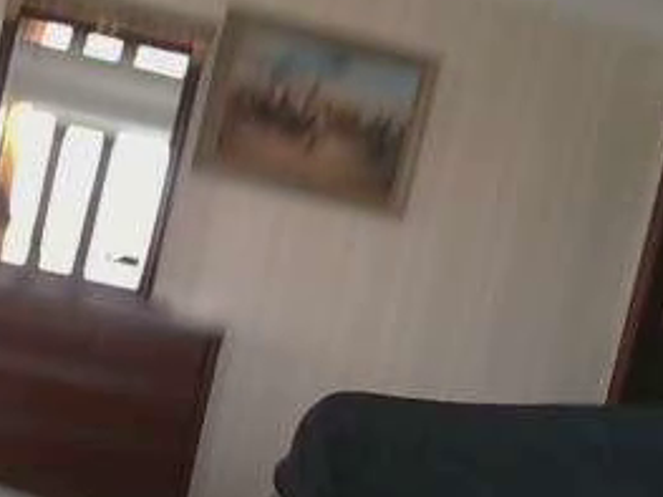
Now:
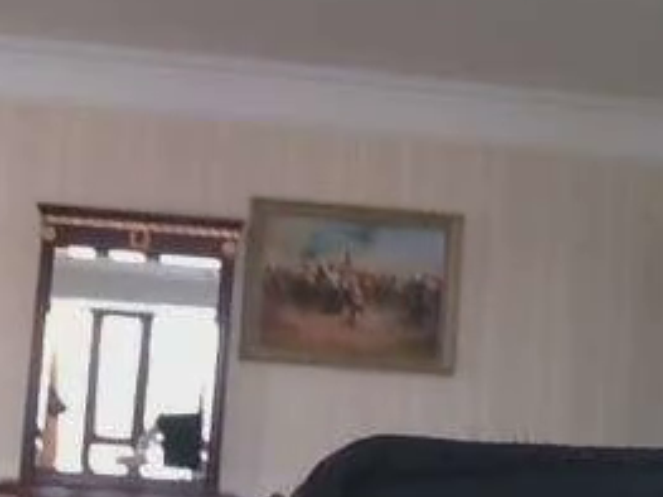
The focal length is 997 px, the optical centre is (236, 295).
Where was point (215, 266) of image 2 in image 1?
[182, 71]
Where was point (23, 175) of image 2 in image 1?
out of view
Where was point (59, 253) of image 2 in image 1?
[25, 30]
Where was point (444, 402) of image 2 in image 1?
[390, 243]
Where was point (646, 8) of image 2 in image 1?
out of view
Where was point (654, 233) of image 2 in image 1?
[626, 108]
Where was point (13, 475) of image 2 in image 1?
out of view
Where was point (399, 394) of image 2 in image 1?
[346, 230]
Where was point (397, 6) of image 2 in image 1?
out of view
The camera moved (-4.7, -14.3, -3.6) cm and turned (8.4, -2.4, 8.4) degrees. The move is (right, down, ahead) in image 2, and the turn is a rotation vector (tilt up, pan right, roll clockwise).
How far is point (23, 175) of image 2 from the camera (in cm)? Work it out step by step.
Match in image 1: out of view, so can't triangulate
Estimated depth ~ 362.2 cm
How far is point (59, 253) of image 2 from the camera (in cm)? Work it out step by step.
Match in image 1: (25, 30)
Lens distortion: small
Corrected for the turn = (25, 30) rotated by (-8.4, 2.4, -8.4) degrees = (48, 212)
Parallax in y = 212 - 253 = -41 px
Pixels from centre = 212 - 295 = -83 px
Depth = (focal length * move down - pixels from centre * move ahead) / parallax = (997 * (-14.3) - (-83) * (-3.6)) / (-41) = (-14257.1 - 298.8) / (-41) = -14555.9 / (-41) = 355.0 cm
